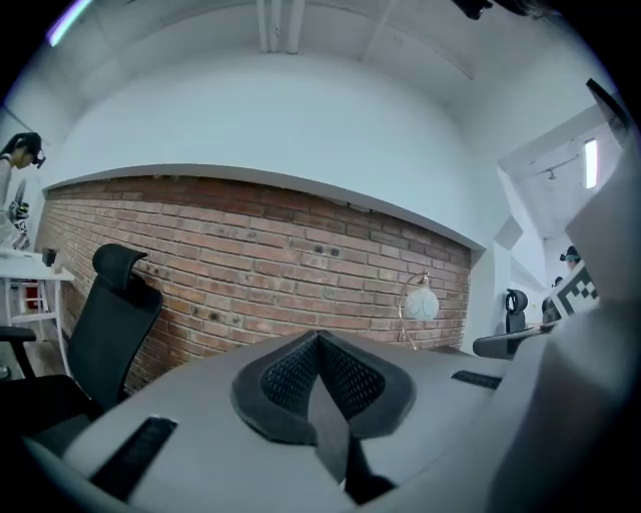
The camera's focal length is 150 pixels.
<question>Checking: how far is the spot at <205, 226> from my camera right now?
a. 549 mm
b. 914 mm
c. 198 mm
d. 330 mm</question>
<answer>a</answer>
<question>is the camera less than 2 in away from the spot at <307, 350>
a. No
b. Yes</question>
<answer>a</answer>
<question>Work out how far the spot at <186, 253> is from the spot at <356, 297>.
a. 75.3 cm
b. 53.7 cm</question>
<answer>a</answer>
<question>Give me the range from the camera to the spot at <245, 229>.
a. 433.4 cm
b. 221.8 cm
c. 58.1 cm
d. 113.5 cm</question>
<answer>c</answer>
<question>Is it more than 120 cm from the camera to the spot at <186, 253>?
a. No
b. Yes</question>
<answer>a</answer>
